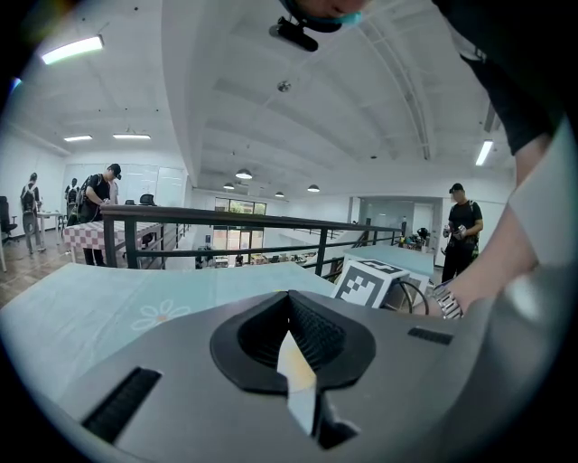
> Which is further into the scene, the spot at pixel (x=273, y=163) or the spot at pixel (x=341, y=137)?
the spot at pixel (x=273, y=163)
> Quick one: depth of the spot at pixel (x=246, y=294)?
0.42 m
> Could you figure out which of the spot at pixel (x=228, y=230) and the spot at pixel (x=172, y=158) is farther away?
the spot at pixel (x=228, y=230)
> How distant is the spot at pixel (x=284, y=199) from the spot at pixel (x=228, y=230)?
3.09 m
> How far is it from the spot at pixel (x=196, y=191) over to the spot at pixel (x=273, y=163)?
3.43 m
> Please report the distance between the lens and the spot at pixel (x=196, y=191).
4.98 m
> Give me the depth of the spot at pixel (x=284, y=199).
6.68 m
